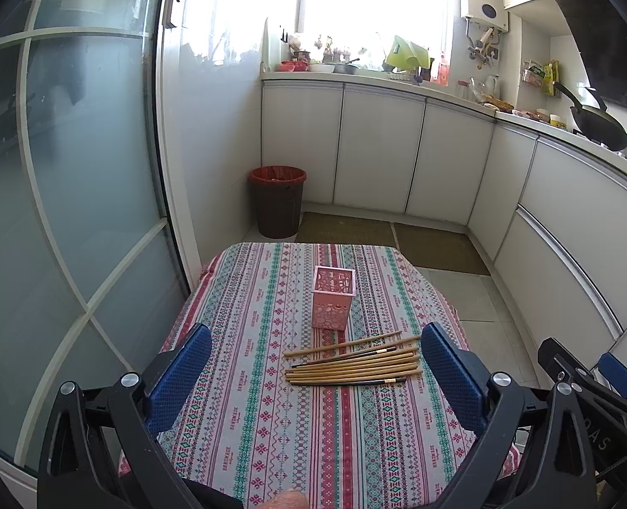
range offset the surface at <330, 163> behind the surface at <388, 116> = 187 mm
depth reading for the surface at <425, 177> = 1234 mm
estimated 3D distance, the surface at <350, 352> to the surface at <197, 233> = 620 mm
the surface at <159, 337> camera distance = 467 mm
the surface at <350, 352> camera range = 461 mm
Euclidean the surface at <388, 116>–the surface at <425, 177> = 376 mm
dist the surface at <501, 198> to the surface at <330, 163> = 889 mm
